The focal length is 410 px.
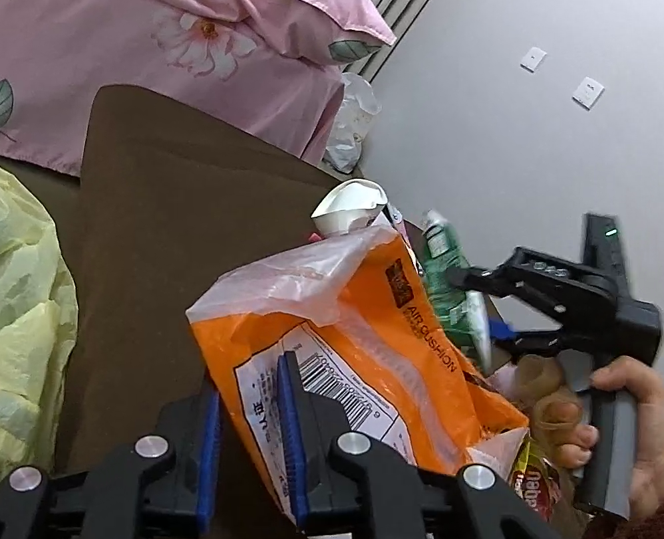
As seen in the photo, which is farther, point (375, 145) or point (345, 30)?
point (375, 145)

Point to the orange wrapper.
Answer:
[360, 352]

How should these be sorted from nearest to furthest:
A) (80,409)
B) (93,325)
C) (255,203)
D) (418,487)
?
1. (418,487)
2. (80,409)
3. (93,325)
4. (255,203)

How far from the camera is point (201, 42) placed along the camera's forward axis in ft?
1.22

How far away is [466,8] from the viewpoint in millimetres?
1538

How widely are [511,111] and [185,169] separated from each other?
4.126ft

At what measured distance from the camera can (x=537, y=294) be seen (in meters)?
0.24

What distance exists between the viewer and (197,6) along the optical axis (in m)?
0.34

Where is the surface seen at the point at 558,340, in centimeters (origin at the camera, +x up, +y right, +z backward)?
(-4.6, 15.6, -24.4)

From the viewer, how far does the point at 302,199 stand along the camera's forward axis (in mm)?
350

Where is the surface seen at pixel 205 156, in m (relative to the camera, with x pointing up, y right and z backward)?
(0.086, -0.094, -0.290)

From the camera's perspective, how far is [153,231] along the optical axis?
0.20 m

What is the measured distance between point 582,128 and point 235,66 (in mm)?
987

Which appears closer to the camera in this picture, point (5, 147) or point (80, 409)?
point (80, 409)

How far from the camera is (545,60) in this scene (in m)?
1.09

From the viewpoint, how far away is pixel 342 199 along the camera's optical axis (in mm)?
267

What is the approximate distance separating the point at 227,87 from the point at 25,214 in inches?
12.17

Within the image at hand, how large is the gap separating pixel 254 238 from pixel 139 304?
10.8cm
